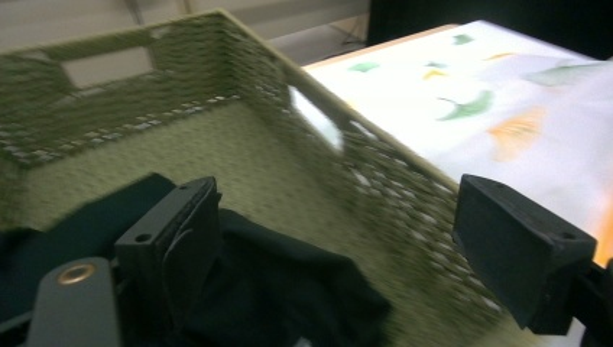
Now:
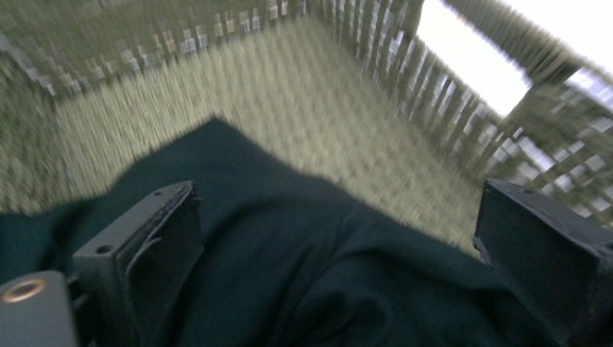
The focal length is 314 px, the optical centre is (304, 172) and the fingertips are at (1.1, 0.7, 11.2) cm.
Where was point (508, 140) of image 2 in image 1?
[347, 172]
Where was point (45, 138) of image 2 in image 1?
[11, 195]
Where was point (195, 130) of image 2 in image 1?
[139, 182]
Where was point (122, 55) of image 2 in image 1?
[86, 136]
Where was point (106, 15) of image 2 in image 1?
[76, 107]
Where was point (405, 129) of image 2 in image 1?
[302, 178]
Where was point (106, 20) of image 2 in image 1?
[77, 110]
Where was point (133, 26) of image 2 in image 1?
[98, 116]
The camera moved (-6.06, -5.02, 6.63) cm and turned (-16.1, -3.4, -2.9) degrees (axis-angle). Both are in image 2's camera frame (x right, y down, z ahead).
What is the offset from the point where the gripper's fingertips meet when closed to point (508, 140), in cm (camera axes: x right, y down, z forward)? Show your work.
In image 1: (347, 172)
Lens distortion: small
Without the rotation = (347, 172) rotated by (16.1, 3.4, 2.9) degrees = (371, 84)
Disparity in x = 371 − 508 = -137 px
Pixels from centre = 371 − 304 = 67 px
Depth = (focal length × move right − pixels from centre × move ahead) / disparity = (314 × (-6.06) − 67 × 6.63) / (-137) = (-1902.84 − 444.21) / (-137) = -2347.05 / (-137) = 17.1 cm
Right of the camera = (x − centre x) × depth / focal length = (508 − 304) × 17.1 / 314 = 11.1 cm
Down from the camera = (y − centre y) × depth / focal length = (140 − 172) × 17.1 / 314 = -1.7 cm
From the fingertips = (right, down, depth) − fingertips = (11.1, -1.7, 17.1) − (1.1, 0.7, 11.2) = (10.0, -2.4, 5.9) cm
Between the fingers? no
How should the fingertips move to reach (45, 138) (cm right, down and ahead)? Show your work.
In image 1: (11, 195)
Lens distortion: small
Without the rotation = (11, 195) rotated by (16.1, 3.4, 2.9) degrees = (39, 93)
Disparity in y = 93 − 138 = -45 px
Pixels from centre = 93 − 172 = -79 px
Depth = (focal length × move down − pixels from centre × move ahead) / disparity = (314 × (-5.02) − (-79) × 6.63) / (-45) = (-1576.28 − (-523.77)) / (-45) = -1052.51 / (-45) = 23.4 cm
Right of the camera ≈ -19.5 cm
Down from the camera ≈ -2.6 cm
From the fingertips = (right, down, depth) − fingertips = (-19.5, -2.6, 23.4) − (1.1, 0.7, 11.2) = (-20.6, -3.3, 12.2) cm
Between the fingers? no
